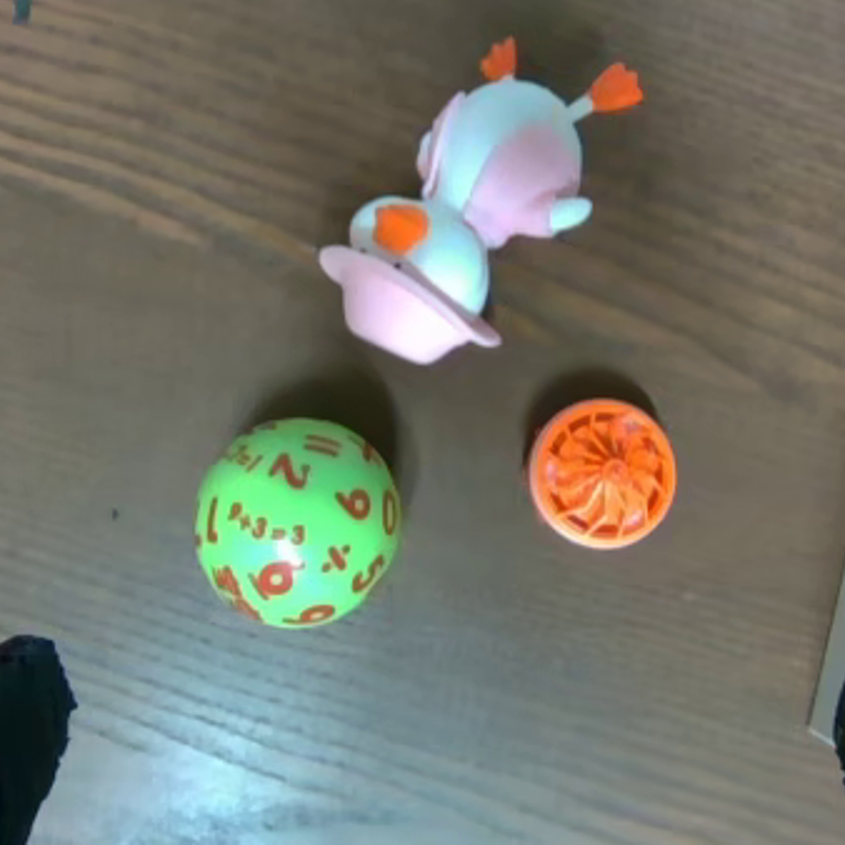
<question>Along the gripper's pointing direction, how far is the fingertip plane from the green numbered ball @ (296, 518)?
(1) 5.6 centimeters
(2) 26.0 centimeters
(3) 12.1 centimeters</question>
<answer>(3) 12.1 centimeters</answer>
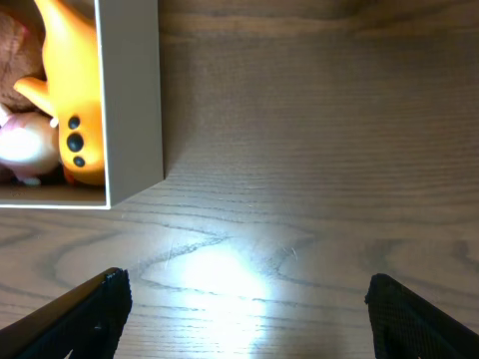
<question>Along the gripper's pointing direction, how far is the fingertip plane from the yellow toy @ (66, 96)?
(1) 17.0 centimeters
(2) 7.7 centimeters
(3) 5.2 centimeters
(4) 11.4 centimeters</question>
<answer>(1) 17.0 centimeters</answer>
